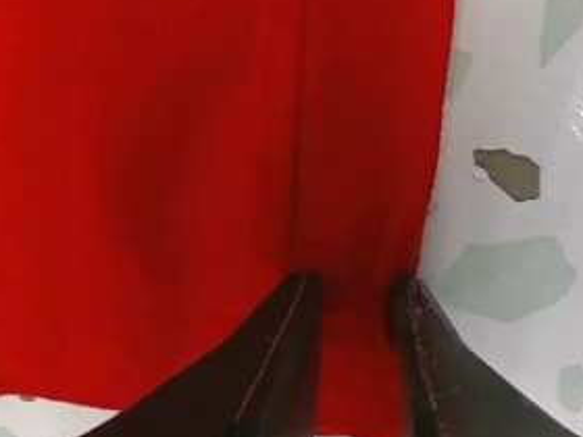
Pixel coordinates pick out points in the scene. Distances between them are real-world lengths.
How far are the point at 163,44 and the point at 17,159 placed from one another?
0.036m

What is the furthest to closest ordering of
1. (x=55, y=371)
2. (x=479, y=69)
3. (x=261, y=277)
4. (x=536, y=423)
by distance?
(x=55, y=371) > (x=261, y=277) > (x=479, y=69) > (x=536, y=423)

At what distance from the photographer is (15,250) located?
0.159m

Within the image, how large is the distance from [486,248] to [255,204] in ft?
0.137

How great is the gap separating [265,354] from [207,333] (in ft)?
0.192

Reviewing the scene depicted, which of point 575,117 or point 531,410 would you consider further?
point 575,117

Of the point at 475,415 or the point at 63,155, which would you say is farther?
the point at 63,155

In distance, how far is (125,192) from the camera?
0.148 metres

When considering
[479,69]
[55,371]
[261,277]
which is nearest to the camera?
[479,69]

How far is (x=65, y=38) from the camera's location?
0.447ft

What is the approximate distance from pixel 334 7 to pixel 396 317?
0.053 m

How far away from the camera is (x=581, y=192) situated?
135mm

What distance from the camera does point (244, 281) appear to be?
15.4 centimetres

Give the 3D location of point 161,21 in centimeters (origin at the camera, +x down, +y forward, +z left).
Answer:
(-3.2, 13.2, 2.1)

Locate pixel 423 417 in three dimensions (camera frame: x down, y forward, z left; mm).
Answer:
(21, 85, -14)

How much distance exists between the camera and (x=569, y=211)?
137 mm

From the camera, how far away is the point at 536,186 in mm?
136

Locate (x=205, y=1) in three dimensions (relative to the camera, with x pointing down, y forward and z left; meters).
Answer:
(-0.034, 0.129, 0.013)

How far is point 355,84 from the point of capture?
131mm

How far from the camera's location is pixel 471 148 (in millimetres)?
135

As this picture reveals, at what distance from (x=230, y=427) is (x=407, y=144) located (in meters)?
0.066

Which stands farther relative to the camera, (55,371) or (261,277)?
(55,371)

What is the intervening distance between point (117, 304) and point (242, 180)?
0.123 feet
